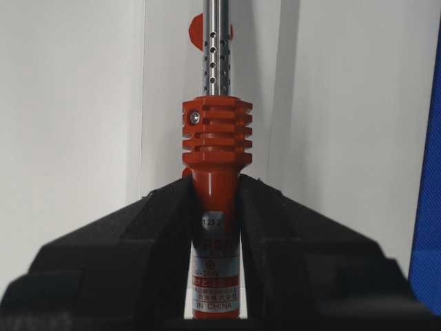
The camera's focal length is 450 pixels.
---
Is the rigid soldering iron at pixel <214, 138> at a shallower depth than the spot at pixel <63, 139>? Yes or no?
Yes
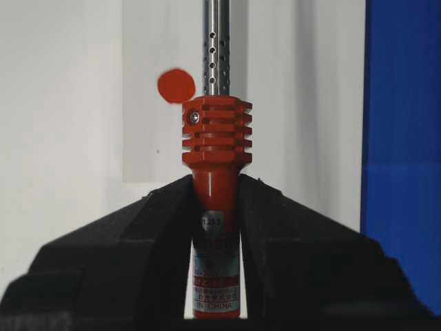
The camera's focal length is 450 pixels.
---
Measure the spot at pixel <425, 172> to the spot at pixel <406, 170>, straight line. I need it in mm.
About 13 mm
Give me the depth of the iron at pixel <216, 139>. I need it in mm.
About 144 mm
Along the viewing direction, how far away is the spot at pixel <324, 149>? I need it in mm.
About 262 mm
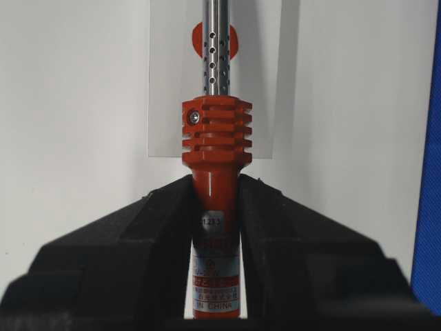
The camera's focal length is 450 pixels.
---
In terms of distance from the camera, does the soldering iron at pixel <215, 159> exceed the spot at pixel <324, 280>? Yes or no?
Yes
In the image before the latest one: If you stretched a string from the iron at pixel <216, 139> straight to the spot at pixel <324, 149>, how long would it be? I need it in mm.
About 134 mm
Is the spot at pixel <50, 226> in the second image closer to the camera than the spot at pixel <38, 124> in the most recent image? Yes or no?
No
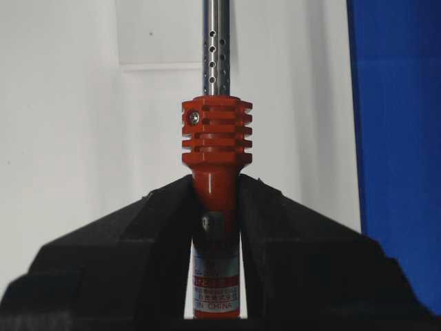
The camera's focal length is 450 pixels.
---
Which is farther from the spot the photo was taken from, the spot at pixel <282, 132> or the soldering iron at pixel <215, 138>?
The spot at pixel <282, 132>
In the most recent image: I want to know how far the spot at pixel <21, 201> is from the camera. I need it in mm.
About 247 mm
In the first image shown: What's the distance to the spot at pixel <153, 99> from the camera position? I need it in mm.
About 189 mm
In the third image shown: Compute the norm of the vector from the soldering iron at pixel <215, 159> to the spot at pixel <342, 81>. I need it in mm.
About 102 mm
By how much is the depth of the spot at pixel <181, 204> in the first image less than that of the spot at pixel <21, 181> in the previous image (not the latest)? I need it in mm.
84 mm
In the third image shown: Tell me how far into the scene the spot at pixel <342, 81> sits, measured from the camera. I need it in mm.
About 215 mm
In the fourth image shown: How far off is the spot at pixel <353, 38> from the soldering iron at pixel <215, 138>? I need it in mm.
About 183 mm
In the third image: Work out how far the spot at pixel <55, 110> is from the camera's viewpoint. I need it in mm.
About 199 mm
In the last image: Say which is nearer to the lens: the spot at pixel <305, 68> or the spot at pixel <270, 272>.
The spot at pixel <270, 272>
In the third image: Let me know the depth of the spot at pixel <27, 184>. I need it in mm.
About 202 mm
